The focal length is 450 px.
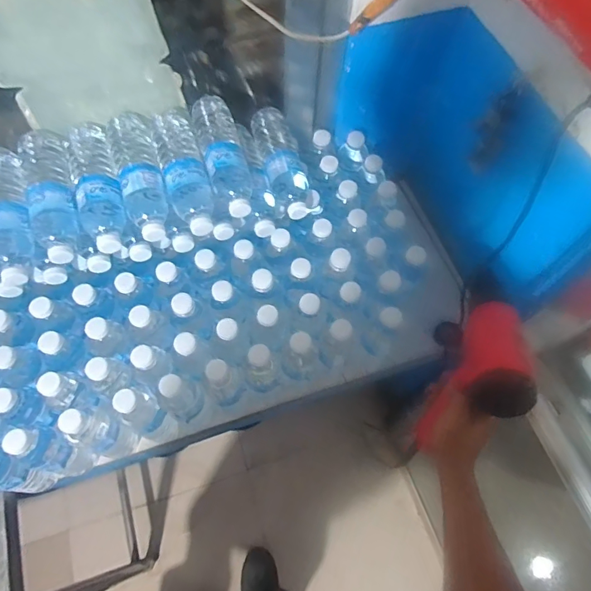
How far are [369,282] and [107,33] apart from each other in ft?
1.715

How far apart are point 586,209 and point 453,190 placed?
0.293 meters

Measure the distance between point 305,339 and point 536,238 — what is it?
39.9 cm

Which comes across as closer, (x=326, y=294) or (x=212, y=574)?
(x=326, y=294)

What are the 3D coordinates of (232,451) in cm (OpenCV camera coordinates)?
(-21.4, 52.8, 150.7)

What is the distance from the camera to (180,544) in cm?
141.6

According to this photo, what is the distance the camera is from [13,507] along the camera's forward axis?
679 mm

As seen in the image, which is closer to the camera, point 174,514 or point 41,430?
point 41,430

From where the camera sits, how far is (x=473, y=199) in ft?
2.762

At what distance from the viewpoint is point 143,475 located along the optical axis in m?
1.442

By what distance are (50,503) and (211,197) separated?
4.362 feet

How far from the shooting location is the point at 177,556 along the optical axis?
140.3 centimetres

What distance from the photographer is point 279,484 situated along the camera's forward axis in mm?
1539

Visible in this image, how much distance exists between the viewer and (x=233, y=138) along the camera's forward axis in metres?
0.717

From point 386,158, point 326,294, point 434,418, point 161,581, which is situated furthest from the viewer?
point 161,581

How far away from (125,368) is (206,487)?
0.945 meters

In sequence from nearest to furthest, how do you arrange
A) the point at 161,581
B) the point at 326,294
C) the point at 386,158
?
the point at 326,294 < the point at 386,158 < the point at 161,581

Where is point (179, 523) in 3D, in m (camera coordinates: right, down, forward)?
(-0.374, 0.733, 1.433)

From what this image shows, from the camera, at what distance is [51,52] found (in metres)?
0.586

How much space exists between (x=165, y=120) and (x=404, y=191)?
0.484 m

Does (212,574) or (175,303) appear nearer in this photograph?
(175,303)

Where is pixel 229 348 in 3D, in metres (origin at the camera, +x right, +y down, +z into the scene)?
(-0.106, 0.085, 0.716)

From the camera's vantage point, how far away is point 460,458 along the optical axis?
56.2 centimetres
